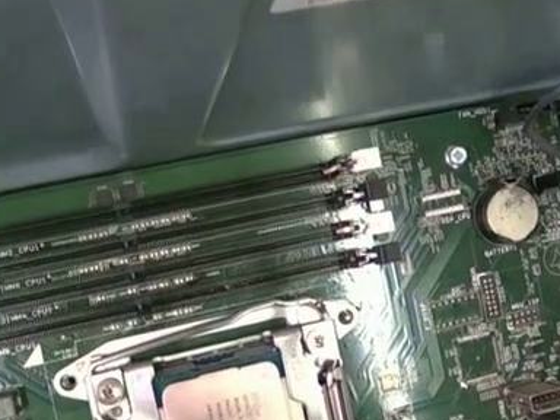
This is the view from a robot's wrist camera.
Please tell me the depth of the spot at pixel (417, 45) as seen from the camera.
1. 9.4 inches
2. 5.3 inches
2
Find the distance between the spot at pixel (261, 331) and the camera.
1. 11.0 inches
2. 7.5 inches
2
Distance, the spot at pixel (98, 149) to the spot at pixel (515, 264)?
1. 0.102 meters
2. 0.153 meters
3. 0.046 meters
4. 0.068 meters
2
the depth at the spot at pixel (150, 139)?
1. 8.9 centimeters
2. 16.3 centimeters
2
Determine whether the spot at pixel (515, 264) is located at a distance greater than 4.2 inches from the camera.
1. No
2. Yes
2
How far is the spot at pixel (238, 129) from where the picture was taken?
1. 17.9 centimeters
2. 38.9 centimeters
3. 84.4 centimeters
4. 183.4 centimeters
1
